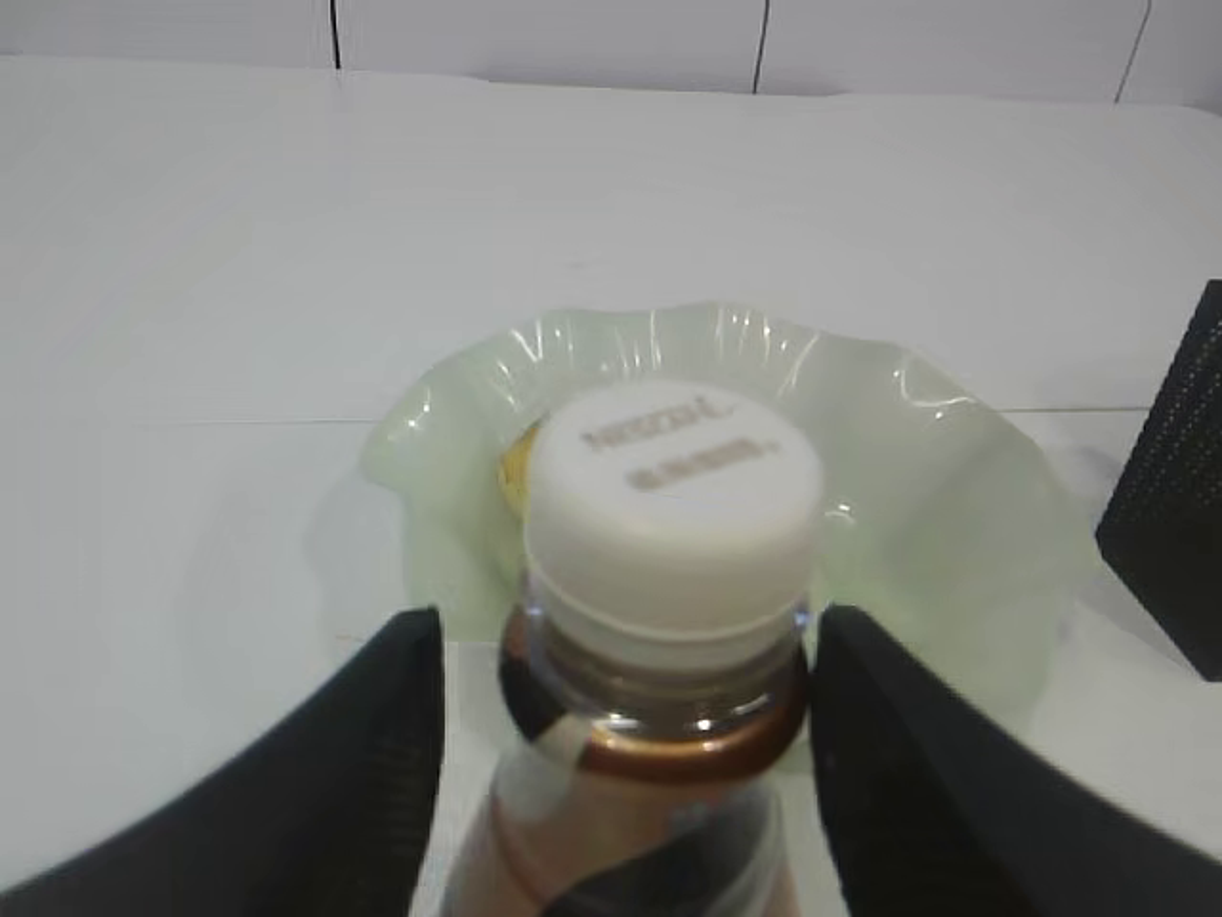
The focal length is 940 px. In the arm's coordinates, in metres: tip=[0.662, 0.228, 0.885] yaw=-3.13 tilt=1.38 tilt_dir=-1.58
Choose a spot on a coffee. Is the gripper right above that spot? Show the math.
Coffee: pixel (671, 516)
Going straight down, the gripper lands at: (630, 675)
Error right in the image: about -0.001 m
Error up in the image: about -0.013 m (measured parallel to the ground, though from here the point appears above the landing spot)
Image right, in the arm's axes = (cos(yaw), sin(yaw)) = (cos(-3.13), sin(-3.13)) = (-1.000, -0.012)
Image up, in the arm's axes = (-sin(yaw), cos(yaw)) = (0.012, -1.000)
Move = error right * image right + error up * image up = -0.001 * (-1.000, -0.012) + (-0.013) * (0.012, -1.000) = (0.001, 0.013) m
New position = tip + move = (0.662, 0.228) + (0.001, 0.013) = (0.663, 0.241) m
Length of the move = sqrt(0.001^2 + 0.013^2) = 0.013 m
Lined up (within 0.02 m)? 0.013 < 0.02, so yes
